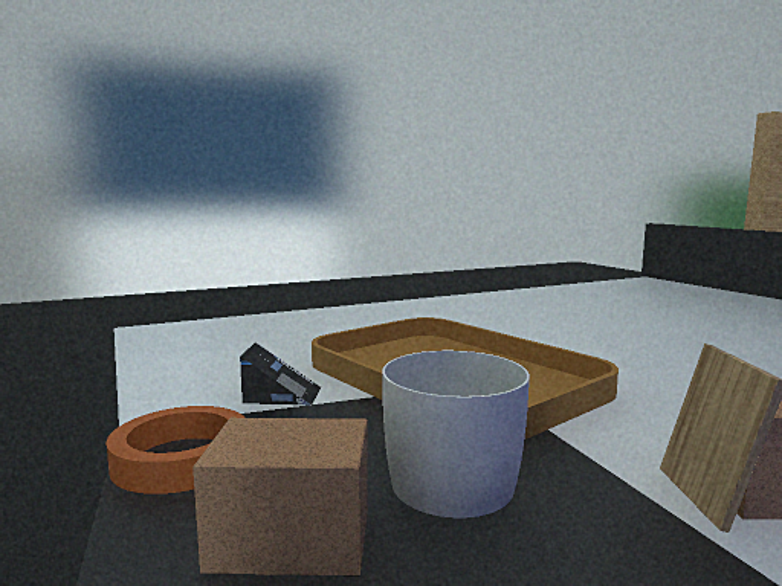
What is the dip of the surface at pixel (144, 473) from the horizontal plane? 90 deg.
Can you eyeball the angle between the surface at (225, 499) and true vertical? 0 deg.
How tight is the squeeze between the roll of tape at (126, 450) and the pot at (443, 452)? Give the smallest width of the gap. 11.3 cm.
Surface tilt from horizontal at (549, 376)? 2 deg.
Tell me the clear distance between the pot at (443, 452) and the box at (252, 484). 2.0 cm.
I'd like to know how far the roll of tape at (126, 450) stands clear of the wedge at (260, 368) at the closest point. 6.8 cm.
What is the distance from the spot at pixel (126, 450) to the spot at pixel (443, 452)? 23.0 cm.
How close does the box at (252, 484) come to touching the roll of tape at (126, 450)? 4.2 cm.
